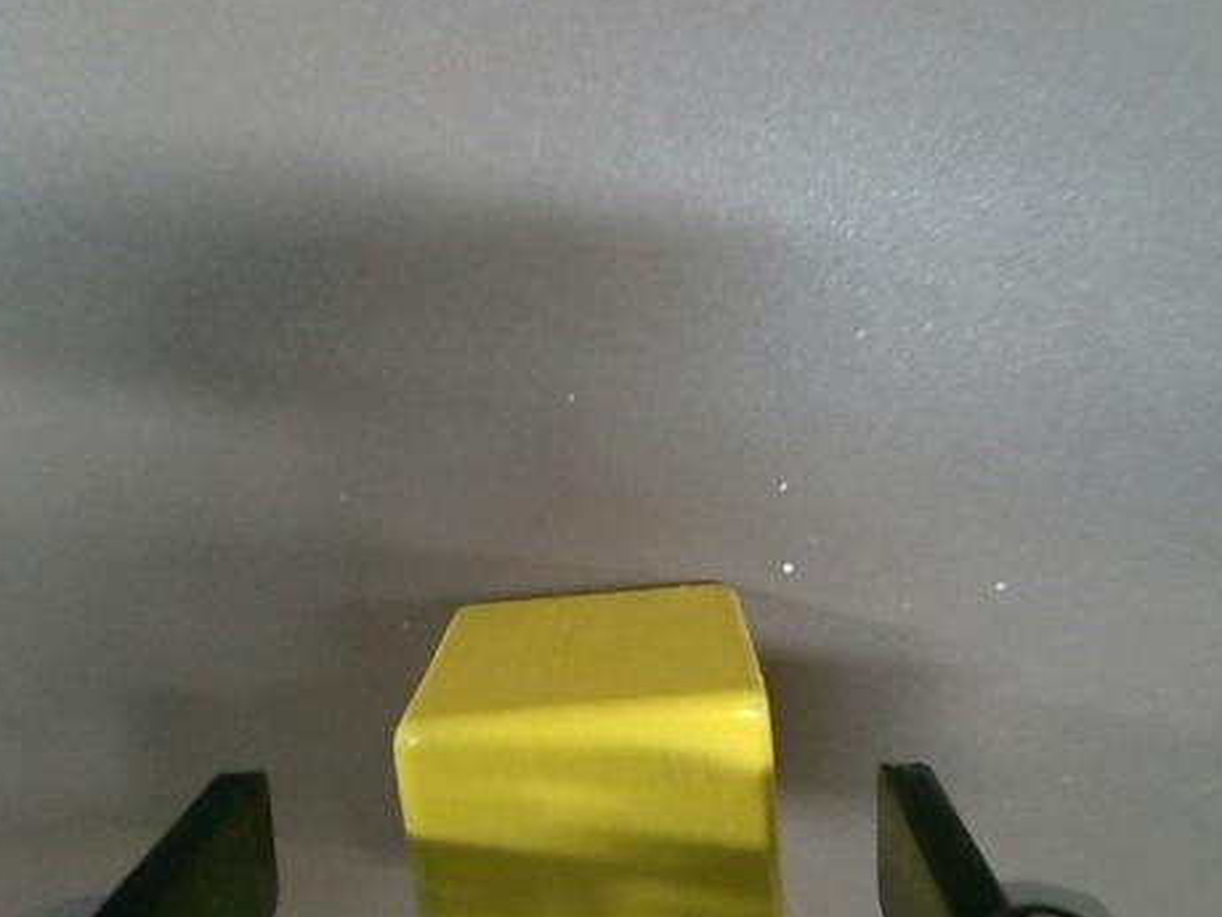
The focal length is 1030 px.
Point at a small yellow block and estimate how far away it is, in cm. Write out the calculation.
Location: (580, 737)
Opposite edges: (410, 837), (770, 805)
Size in the image = sqrt((770 - 410)^2 + (837 - 805)^2) = 361 px
Physical size ≈ 4.7 cm
Distance from the camera = focal length * physical size / size in the image = 1030 * 4.7 / 361 = 13.4 cm
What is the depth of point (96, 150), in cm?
17.1
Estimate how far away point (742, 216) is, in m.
0.172
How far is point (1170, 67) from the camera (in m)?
0.168
